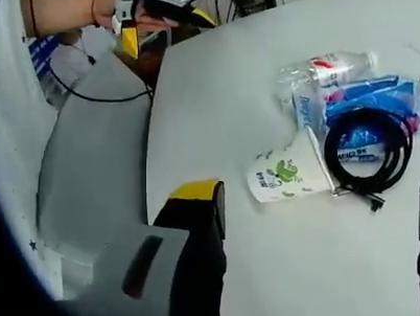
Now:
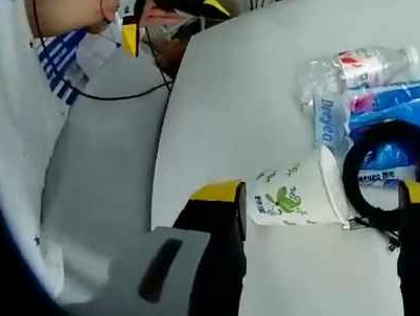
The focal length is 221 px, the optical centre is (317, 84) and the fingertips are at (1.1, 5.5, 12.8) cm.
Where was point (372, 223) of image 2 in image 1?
[356, 189]
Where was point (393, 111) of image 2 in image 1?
[360, 100]
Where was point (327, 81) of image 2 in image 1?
[302, 81]
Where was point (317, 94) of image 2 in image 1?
[295, 92]
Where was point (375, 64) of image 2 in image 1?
[342, 66]
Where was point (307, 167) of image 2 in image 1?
[300, 143]
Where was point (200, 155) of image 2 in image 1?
[189, 151]
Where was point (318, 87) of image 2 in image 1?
[295, 87]
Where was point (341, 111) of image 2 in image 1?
[317, 104]
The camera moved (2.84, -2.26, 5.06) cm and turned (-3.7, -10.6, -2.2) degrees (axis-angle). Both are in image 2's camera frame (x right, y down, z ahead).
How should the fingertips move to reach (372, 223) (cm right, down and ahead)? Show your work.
Match in image 1: (356, 189)
Lens distortion: too large to triangulate
Depth ≈ 16.7 cm
Right of the camera ≈ 5.0 cm
Down from the camera ≈ 12.6 cm
Offset = (right, down, depth) - fingertips = (5.0, 12.6, 16.7) - (1.1, 5.5, 12.8) = (3.9, 7.1, 3.9) cm
Between the fingers? no
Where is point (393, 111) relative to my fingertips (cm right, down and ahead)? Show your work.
Match in image 1: (360, 100)
Lens distortion: too large to triangulate
Depth ≈ 22.0 cm
Right of the camera ≈ 7.9 cm
Down from the camera ≈ 2.8 cm
Offset = (right, down, depth) - fingertips = (7.9, 2.8, 22.0) - (1.1, 5.5, 12.8) = (6.8, -2.7, 9.2) cm
Between the fingers? no
